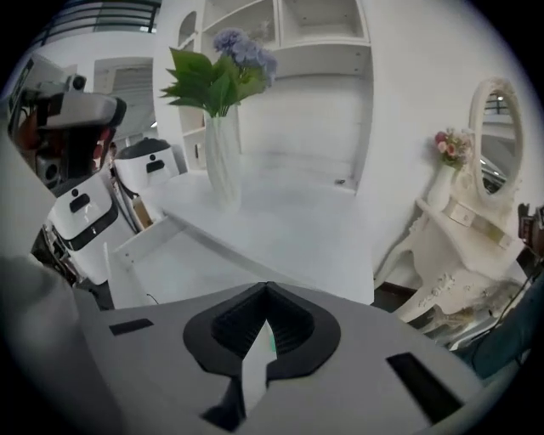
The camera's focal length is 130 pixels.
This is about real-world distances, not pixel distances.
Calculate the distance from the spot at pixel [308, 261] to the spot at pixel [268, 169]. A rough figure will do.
approx. 23 inches

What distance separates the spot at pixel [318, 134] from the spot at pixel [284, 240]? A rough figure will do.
approx. 22 inches

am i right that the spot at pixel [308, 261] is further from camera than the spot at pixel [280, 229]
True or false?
false

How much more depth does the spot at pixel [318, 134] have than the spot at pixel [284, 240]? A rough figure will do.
approx. 11 inches

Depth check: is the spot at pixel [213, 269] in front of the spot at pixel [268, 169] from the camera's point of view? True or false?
true

